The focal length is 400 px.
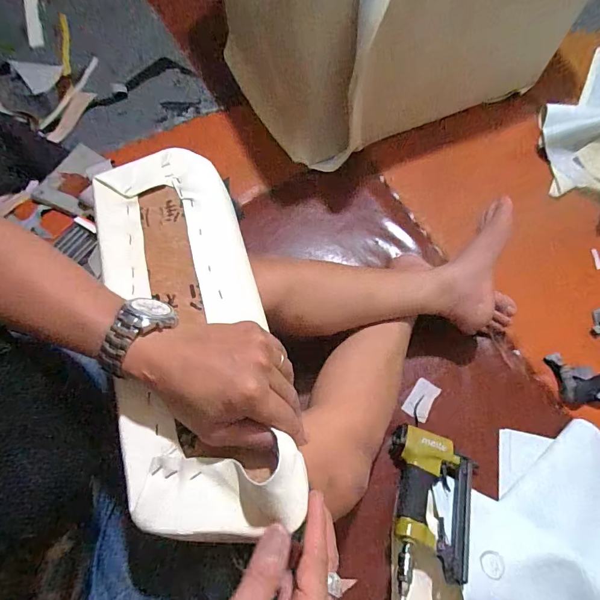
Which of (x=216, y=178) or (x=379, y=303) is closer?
(x=216, y=178)

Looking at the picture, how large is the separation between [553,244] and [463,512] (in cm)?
60.9

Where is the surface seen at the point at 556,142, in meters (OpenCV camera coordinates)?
(0.588, -0.361, 0.907)

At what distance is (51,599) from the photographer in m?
0.312

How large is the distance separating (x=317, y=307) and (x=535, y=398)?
442mm

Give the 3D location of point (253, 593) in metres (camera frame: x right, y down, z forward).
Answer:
(-0.031, 0.194, 0.262)

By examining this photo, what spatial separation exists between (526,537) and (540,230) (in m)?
0.619

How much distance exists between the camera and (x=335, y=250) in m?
0.830

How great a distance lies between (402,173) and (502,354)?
0.439 m

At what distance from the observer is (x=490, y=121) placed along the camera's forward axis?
3.237 feet

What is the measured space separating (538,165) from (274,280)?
2.390 ft

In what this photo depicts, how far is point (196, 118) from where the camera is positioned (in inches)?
36.74

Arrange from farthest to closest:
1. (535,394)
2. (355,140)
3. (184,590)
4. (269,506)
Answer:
(355,140) → (535,394) → (184,590) → (269,506)

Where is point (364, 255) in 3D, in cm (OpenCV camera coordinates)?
(13.4, -9.2, 82.5)

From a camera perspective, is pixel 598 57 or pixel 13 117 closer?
pixel 13 117

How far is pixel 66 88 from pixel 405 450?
103.6cm

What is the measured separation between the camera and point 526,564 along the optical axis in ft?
1.854

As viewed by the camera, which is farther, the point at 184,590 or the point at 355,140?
the point at 355,140

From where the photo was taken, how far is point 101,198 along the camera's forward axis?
1.419 ft

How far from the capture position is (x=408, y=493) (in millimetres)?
632

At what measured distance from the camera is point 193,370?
1.004 feet

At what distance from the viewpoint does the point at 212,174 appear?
17.30 inches

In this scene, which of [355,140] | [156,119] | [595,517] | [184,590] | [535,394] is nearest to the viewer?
[184,590]
